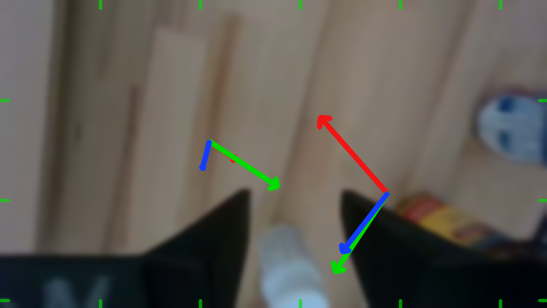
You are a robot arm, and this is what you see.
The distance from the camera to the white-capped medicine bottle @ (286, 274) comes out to 21.6 centimeters.
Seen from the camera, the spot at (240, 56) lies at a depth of 23.8 centimeters.
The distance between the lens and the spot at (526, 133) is 23.8 centimeters.
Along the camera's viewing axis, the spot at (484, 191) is 31.9 centimeters out.
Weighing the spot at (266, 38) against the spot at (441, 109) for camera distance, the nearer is the spot at (266, 38).
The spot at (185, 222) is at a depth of 27.0 centimeters.
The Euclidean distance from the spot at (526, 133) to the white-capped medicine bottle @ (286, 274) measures 23.8 centimeters.
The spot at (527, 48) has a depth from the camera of 28.0 centimeters.
